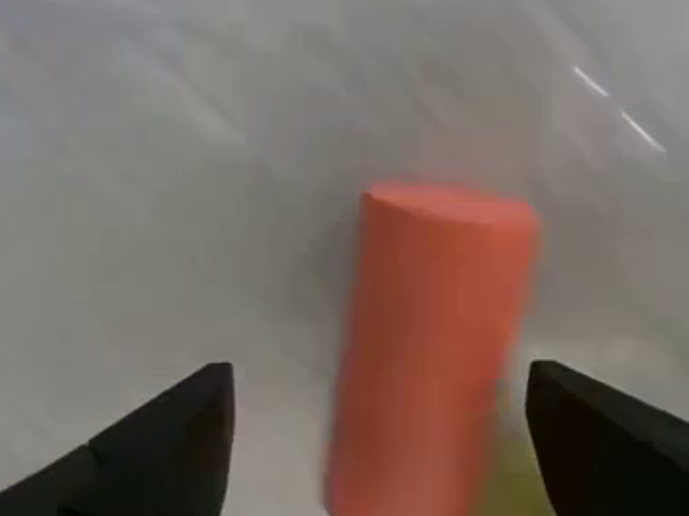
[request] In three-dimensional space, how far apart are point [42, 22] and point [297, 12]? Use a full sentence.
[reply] In the real scene, point [42, 22] and point [297, 12] are separated by 4.8 centimeters, point to point.
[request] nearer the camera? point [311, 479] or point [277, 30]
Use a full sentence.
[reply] Measured from the camera, the closer of point [311, 479] and point [277, 30] is point [277, 30].
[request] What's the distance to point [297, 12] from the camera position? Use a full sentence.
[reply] Looking through the camera, point [297, 12] is about 11.6 centimeters away.
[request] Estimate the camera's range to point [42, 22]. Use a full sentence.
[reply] The z-distance from the camera to point [42, 22] is 12.0 centimeters.
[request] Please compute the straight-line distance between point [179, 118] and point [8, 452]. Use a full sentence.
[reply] In the real scene, point [179, 118] and point [8, 452] are separated by 9.0 centimeters, point to point.
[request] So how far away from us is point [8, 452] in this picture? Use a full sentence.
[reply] The photo places point [8, 452] at a depth of 14.6 centimeters.
